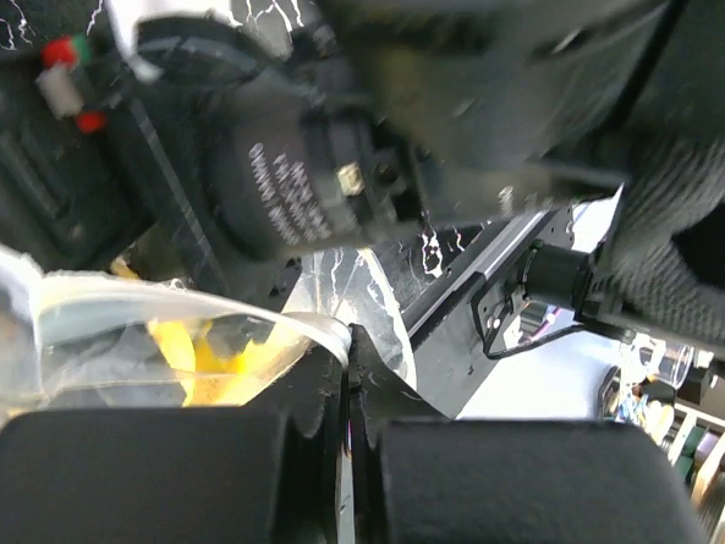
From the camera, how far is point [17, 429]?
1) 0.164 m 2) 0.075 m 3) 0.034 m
3

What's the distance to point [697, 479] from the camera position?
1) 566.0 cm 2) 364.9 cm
2

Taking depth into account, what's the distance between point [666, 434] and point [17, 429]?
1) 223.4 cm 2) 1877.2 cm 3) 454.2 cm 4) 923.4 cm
3

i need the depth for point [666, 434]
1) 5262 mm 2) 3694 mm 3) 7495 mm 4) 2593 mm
2

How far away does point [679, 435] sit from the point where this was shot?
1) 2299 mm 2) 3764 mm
2

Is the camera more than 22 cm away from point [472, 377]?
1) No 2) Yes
2

